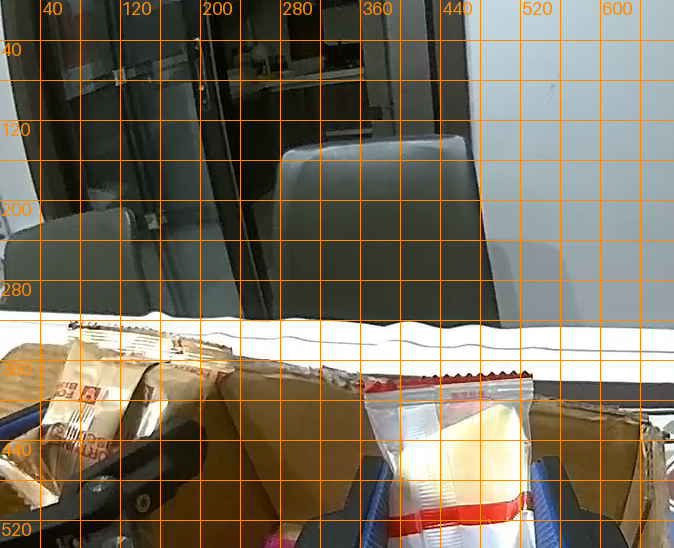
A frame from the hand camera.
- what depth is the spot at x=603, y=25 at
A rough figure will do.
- Approx. 3 feet
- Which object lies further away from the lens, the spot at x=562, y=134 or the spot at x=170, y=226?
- The spot at x=170, y=226
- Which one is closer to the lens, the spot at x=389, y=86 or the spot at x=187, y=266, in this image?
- The spot at x=389, y=86
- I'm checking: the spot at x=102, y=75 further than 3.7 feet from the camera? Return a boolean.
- True
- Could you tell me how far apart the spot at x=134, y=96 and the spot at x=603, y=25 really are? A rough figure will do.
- Approx. 5 feet
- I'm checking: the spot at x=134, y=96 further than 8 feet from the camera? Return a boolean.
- False
